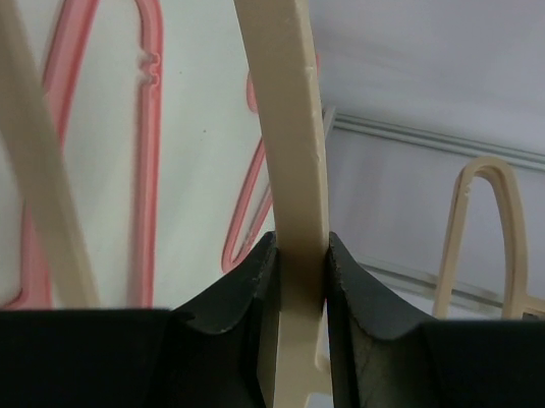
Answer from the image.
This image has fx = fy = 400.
<question>What is the distance between the camera and point <346, 103>? Report lengths in centimetres.</question>
<answer>Approx. 86.3 centimeters</answer>
<question>In this picture, how far from the camera is point <343, 139>? Report lengths in centimetres.</question>
<answer>Approx. 93.5 centimeters</answer>
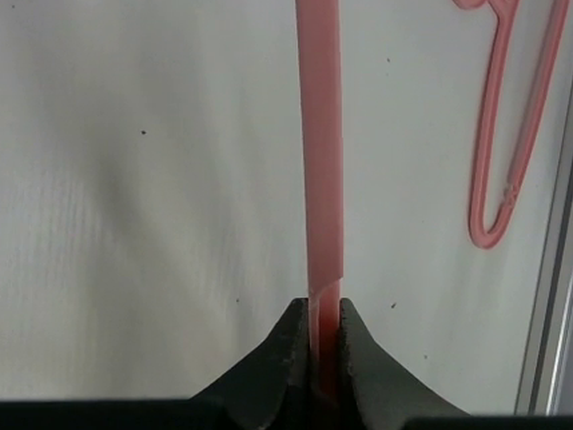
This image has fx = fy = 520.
<question>What is the distance between the camera and point <78, 322>? Report lengths in centimetres.</question>
<answer>Approx. 24.3 centimeters</answer>
<question>In this picture, how far from the camera is point <80, 11>? Report lengths in centimetres.</question>
<answer>Approx. 23.2 centimeters</answer>
